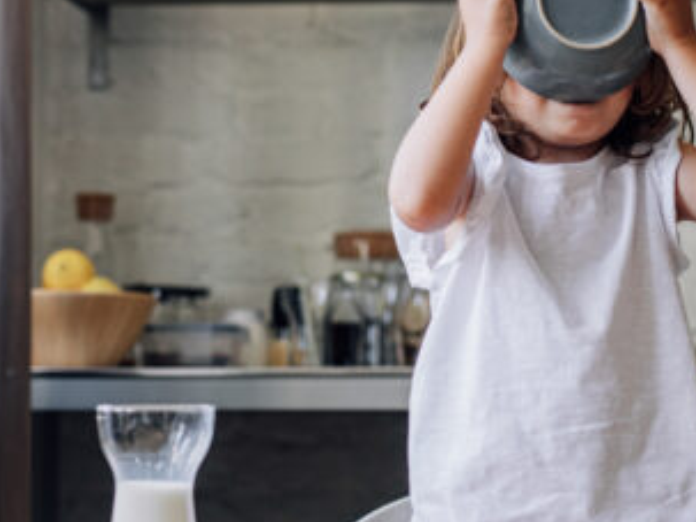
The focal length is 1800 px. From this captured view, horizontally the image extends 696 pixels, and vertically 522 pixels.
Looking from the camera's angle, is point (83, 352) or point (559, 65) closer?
point (559, 65)

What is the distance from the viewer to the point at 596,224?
143 centimetres

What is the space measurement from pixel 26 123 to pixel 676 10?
1.50m

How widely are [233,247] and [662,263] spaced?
6.19 feet

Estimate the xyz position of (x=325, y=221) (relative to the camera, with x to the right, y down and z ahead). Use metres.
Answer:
(-0.04, -0.07, 3.22)

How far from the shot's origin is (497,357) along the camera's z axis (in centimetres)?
137

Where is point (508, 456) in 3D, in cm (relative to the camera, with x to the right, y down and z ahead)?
(12, 14, 134)

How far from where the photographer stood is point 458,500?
1.34 m

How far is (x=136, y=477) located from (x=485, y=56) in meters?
0.36

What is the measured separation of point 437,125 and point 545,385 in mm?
214

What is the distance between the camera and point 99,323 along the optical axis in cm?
276

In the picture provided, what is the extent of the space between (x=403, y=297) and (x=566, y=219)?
61.3 inches

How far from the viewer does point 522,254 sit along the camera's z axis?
4.60ft

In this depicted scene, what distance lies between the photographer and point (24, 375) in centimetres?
250

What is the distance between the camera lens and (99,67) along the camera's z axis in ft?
10.7

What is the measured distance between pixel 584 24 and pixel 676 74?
0.17 metres

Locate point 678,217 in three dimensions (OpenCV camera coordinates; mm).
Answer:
(267, -35, 1437)

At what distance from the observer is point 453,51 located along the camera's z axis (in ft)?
4.95

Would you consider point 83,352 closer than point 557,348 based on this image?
No

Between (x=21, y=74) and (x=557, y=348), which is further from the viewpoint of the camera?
(x=21, y=74)

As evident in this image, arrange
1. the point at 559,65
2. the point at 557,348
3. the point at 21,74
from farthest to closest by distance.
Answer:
1. the point at 21,74
2. the point at 557,348
3. the point at 559,65

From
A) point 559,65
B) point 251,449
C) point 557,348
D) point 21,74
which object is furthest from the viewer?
point 251,449

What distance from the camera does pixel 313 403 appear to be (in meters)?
2.63
